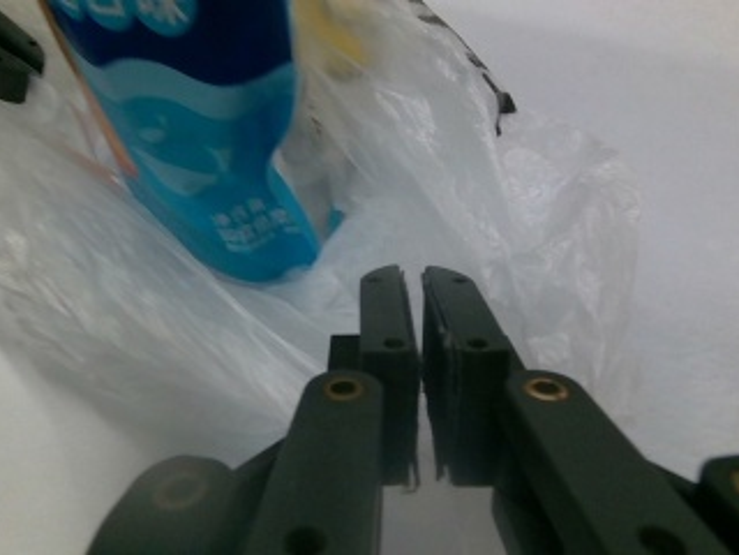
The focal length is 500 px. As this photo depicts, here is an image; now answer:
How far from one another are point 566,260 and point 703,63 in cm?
15.7

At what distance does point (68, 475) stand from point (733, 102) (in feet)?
0.95

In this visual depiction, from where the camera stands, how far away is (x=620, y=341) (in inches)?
5.77

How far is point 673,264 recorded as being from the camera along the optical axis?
0.549 feet

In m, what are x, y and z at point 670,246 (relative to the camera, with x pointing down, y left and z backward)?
(-0.011, -0.104, -0.172)

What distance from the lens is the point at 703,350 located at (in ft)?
0.48

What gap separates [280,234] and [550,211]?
0.09 m

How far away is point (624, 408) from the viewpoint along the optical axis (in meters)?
0.14

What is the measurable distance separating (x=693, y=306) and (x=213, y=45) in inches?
6.13

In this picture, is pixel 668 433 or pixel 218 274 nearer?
pixel 668 433

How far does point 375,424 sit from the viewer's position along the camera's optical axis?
0.06 metres

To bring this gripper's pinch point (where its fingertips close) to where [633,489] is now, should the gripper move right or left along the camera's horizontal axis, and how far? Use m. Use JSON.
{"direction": "right", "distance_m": 0.018}

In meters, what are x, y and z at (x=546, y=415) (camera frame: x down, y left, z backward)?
(0.018, -0.023, -0.064)

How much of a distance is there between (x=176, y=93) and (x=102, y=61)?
2.1cm

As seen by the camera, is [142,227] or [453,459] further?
[142,227]

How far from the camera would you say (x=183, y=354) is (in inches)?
6.21

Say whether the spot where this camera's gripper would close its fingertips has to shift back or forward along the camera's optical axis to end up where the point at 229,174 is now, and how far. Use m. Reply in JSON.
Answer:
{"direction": "forward", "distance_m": 0.030}

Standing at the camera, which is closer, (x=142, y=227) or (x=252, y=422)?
(x=252, y=422)

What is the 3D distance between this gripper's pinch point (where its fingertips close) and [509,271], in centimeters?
5.5

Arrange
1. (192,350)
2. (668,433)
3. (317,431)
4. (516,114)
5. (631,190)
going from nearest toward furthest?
(317,431) < (668,433) < (192,350) < (631,190) < (516,114)

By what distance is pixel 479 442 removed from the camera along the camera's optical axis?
7.6 cm

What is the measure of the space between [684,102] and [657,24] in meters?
0.07

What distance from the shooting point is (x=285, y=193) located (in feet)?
0.50

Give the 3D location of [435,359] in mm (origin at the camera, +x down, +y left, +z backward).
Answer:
(14, -11, -87)

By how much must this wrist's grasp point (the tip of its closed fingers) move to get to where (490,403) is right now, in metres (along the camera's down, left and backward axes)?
(0.013, -0.010, 0.037)

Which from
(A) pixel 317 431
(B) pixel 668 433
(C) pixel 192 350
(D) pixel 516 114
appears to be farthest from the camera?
(D) pixel 516 114

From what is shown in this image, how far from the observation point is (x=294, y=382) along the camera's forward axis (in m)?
0.15
